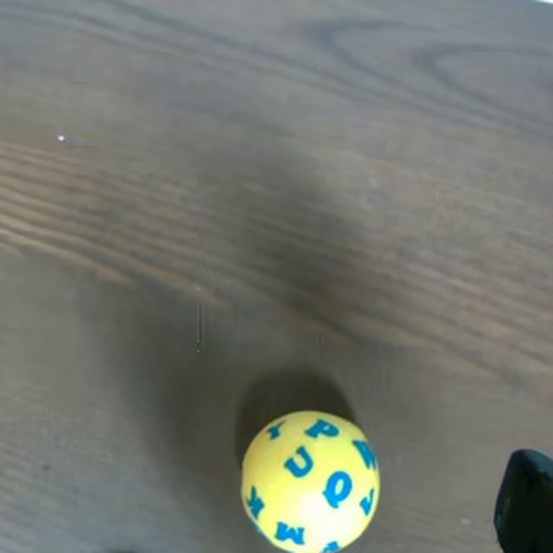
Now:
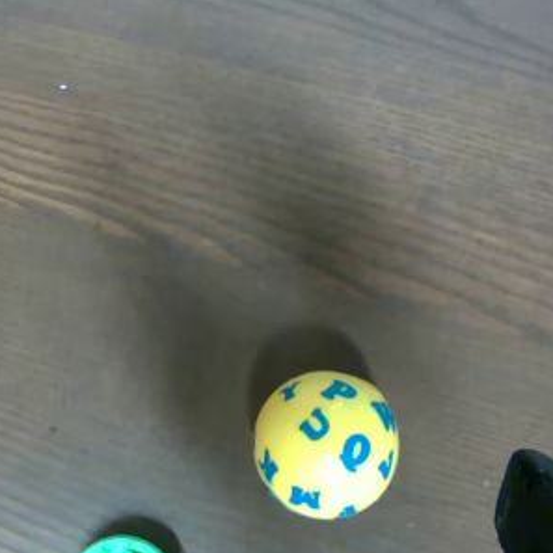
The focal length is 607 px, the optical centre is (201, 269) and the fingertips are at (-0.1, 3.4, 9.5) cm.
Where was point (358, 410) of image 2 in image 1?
[340, 448]
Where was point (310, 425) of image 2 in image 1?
[294, 462]
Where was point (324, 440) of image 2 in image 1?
[308, 477]
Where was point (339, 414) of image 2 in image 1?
[322, 451]
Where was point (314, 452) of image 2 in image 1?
[299, 489]
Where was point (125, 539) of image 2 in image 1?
out of view
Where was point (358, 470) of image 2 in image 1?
[340, 506]
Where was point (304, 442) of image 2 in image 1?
[289, 479]
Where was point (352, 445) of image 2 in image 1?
[335, 482]
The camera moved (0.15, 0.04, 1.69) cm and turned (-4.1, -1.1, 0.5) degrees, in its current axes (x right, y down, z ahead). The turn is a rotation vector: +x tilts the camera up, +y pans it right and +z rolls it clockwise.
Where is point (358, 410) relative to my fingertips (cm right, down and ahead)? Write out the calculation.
In image 1: (340, 448)
Lens distortion: small
Without the rotation = (340, 448) rotated by (4.1, 1.1, -0.5) degrees = (351, 401)
Shift in y = 401 − 410 = -9 px, too small to triangulate
Estimated depth ≈ 25.6 cm
Right of the camera = (x − centre x) × depth ÷ focal length = (358 − 201) × 25.6 ÷ 607 = 6.6 cm
Down from the camera = (y − centre y) × depth ÷ focal length = (410 − 269) × 25.6 ÷ 607 = 5.9 cm
Offset = (right, down, depth) − fingertips = (6.6, 5.9, 25.6) − (-0.1, 3.4, 9.5) = (6.7, 2.5, 16.1) cm
Would closing now pinch that exact spot? no
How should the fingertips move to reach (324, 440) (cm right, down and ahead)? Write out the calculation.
In image 1: (308, 477)
Lens distortion: small, but the parallax is too slight for a reliable depth
Estimated depth ≈ 25.0 cm
Right of the camera = (x − centre x) × depth ÷ focal length = (324 − 201) × 25.0 ÷ 607 = 5.1 cm
Down from the camera = (y − centre y) × depth ÷ focal length = (440 − 269) × 25.0 ÷ 607 = 7.0 cm
Offset = (right, down, depth) − fingertips = (5.1, 7.0, 25.0) − (-0.1, 3.4, 9.5) = (5.2, 3.6, 15.5) cm
Would closing now pinch that exact spot? no
